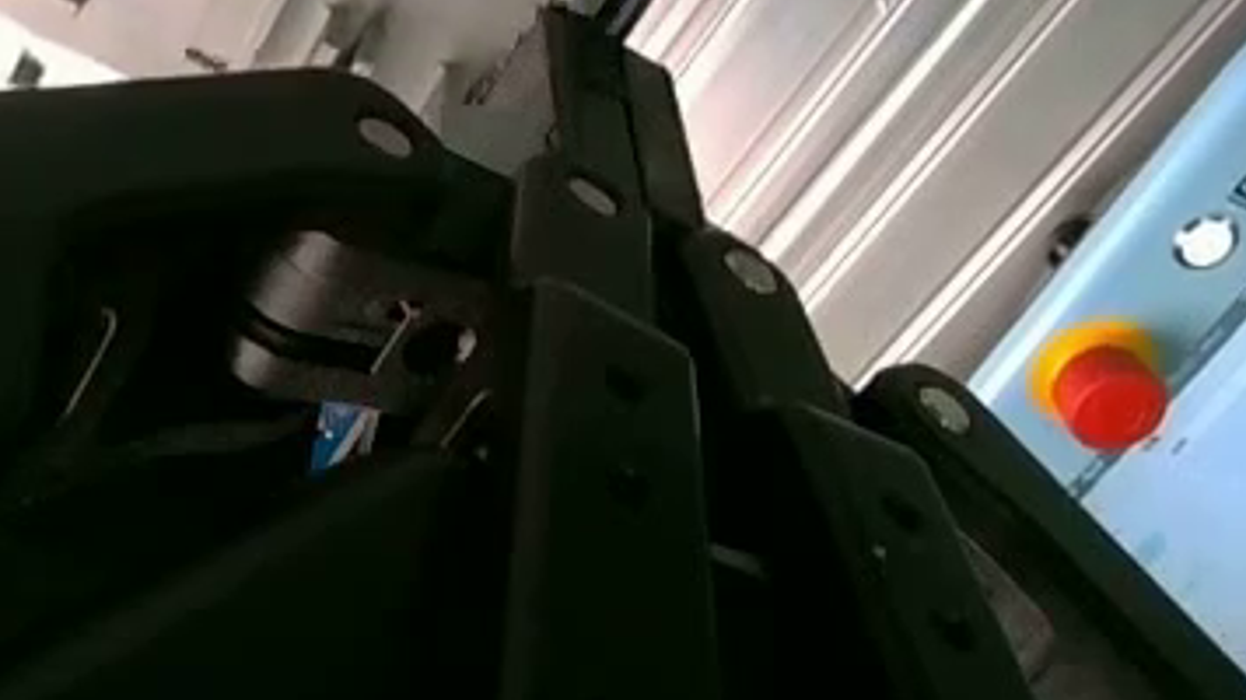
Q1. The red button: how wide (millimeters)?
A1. 30

